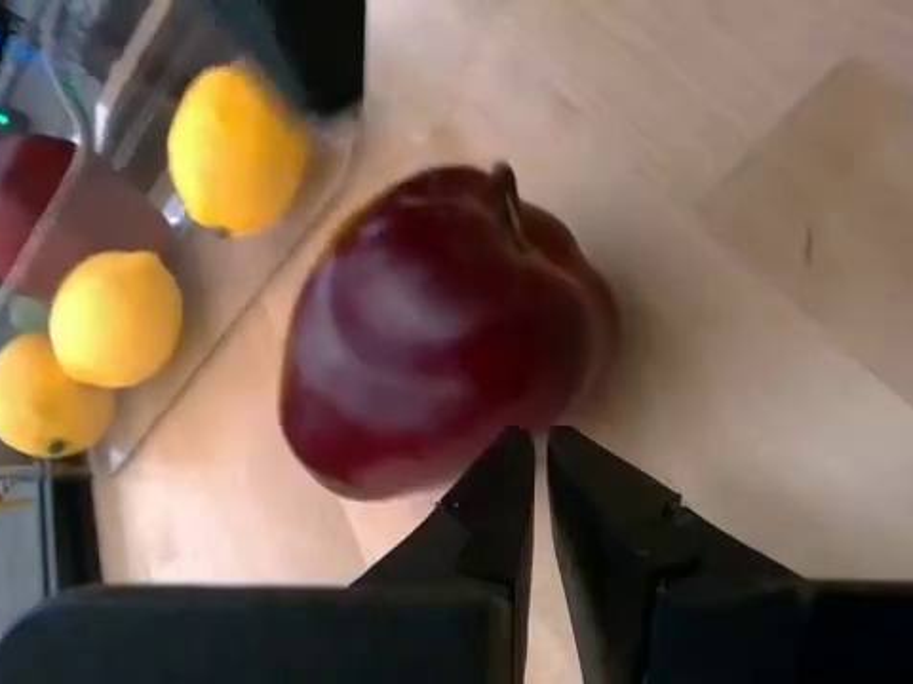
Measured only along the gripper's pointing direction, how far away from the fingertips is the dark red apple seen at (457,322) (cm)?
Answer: 1.3 cm
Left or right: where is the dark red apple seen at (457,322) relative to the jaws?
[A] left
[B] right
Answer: [A]
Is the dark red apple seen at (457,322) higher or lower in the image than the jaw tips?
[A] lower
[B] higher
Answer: [B]
